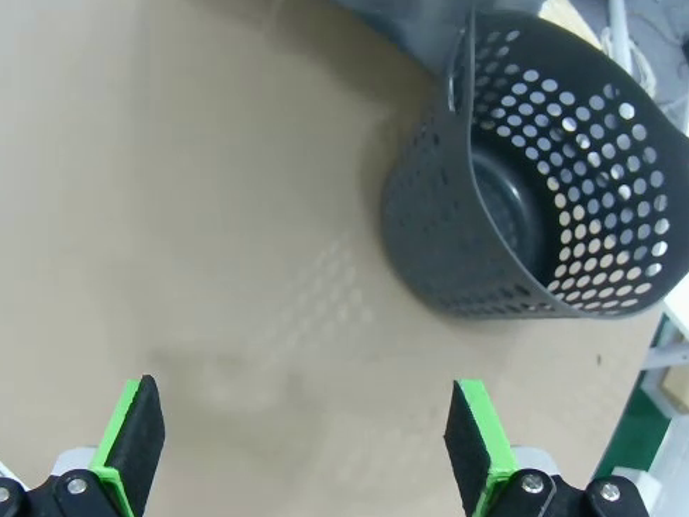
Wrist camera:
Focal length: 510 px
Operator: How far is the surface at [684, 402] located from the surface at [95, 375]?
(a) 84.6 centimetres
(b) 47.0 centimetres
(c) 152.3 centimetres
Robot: c
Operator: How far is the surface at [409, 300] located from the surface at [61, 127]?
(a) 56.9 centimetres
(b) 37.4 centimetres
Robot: b
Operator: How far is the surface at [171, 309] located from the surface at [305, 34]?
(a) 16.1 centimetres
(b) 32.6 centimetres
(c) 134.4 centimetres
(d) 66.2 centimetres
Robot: b
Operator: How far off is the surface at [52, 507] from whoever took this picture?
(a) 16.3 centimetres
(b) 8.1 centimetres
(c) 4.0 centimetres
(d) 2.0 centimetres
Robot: b
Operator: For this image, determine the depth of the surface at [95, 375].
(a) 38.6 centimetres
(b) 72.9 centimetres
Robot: a
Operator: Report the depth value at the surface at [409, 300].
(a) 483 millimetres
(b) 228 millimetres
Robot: a
